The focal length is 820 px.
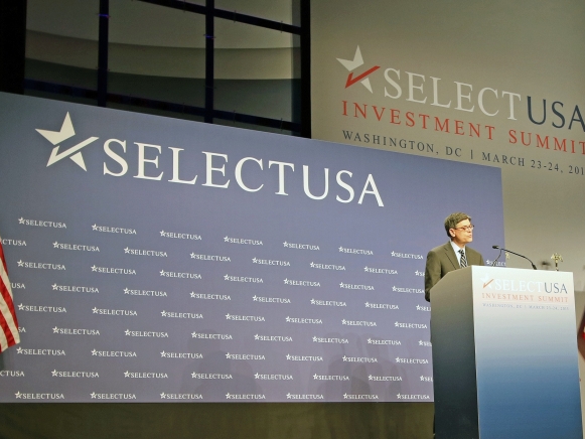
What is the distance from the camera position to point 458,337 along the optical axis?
4191mm

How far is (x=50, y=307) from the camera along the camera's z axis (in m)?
5.36

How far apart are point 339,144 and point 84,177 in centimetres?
213

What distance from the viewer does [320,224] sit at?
647 cm

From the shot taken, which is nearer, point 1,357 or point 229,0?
point 1,357

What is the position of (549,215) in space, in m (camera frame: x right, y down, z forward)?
(2.62, -0.04, 8.30)

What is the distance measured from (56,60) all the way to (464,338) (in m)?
4.16

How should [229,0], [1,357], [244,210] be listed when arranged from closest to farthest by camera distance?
1. [1,357]
2. [244,210]
3. [229,0]

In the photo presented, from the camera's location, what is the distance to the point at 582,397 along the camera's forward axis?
802 cm

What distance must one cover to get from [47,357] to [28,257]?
67cm

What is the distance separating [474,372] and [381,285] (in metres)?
2.61

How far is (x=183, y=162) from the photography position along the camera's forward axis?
6031 mm

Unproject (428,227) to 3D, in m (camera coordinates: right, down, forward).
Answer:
(1.15, 0.06, 6.91)

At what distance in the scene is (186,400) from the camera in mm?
5644

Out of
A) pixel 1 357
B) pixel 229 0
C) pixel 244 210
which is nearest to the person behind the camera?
pixel 1 357

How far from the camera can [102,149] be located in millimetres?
5755

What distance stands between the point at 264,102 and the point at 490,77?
8.12ft

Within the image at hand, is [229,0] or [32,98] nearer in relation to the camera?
[32,98]

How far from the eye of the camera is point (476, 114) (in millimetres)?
8132

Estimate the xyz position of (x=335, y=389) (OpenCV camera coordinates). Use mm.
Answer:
(330, 1292, 6216)

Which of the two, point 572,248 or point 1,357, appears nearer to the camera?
point 1,357

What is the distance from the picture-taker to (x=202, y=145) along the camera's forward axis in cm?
611

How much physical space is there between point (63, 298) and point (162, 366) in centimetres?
81
